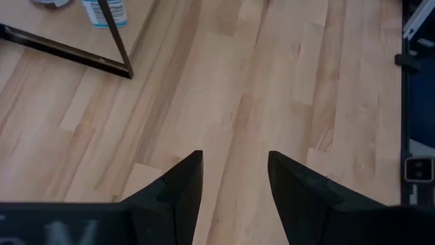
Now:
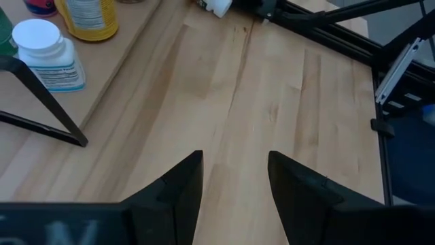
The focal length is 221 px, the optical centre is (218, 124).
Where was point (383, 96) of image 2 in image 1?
[412, 31]
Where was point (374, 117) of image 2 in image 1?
[400, 52]
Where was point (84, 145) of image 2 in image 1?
[131, 77]
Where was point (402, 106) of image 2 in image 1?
[433, 44]
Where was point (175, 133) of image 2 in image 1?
[206, 67]
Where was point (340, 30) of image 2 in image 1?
out of view
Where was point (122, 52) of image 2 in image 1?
out of view
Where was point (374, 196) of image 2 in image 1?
[392, 125]
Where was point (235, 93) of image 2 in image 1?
[260, 30]
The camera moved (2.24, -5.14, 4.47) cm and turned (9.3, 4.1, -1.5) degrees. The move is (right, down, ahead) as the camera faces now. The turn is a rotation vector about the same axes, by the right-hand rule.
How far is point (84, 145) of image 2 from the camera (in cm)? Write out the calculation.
In image 1: (131, 77)
Lens distortion: small
Corrected for the turn = (131, 77) rotated by (-9.3, -4.1, 1.5) degrees = (115, 110)
Disparity in y = 110 - 145 = -35 px
Pixels from centre = 110 - 124 = -14 px
Depth = (focal length · move down - pixels from centre · move ahead) / disparity = (221 · (-5.14) - (-14) · 4.47) / (-35) = (-1135.94 - (-62.58)) / (-35) = -1073.36 / (-35) = 30.7 cm
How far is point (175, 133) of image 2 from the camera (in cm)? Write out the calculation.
In image 1: (206, 67)
Lens distortion: small
Corrected for the turn = (206, 67) rotated by (-9.3, -4.1, 1.5) degrees = (192, 103)
Disparity in y = 103 - 133 = -30 px
Pixels from centre = 103 - 124 = -21 px
Depth = (focal length · move down - pixels from centre · move ahead) / disparity = (221 · (-5.14) - (-21) · 4.47) / (-30) = (-1135.94 - (-93.87)) / (-30) = -1042.07 / (-30) = 34.7 cm
